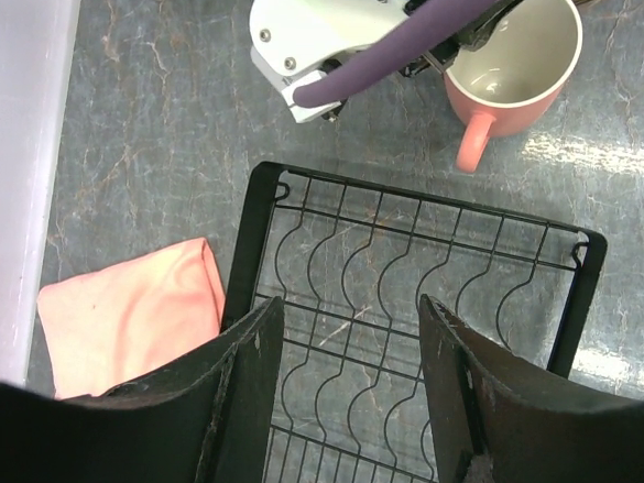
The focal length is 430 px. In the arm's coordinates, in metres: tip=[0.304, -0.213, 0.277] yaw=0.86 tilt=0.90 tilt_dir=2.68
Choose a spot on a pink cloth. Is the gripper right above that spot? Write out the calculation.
Pink cloth: at (118, 322)
Where the gripper would land: (439, 267)
Error right in the picture ≈ -0.334 m
Error up in the picture ≈ -0.059 m
Picture right, in the arm's axes = (cos(yaw), sin(yaw)) = (cos(0.86), sin(0.86)) = (0.652, 0.758)
Picture up, in the arm's axes = (-sin(yaw), cos(yaw)) = (-0.758, 0.652)
Move = error right · picture right + error up · picture up = -0.334 · (0.652, 0.758) + (-0.059) · (-0.758, 0.652) = (-0.173, -0.292) m
Target = tip + move = (0.304, -0.213) + (-0.173, -0.292) = (0.131, -0.505) m
Length of the move = √((-0.173)² + (-0.292)²) = 0.339 m
Lined up (within 0.02 m)? 0.339 ≥ 0.02, so no
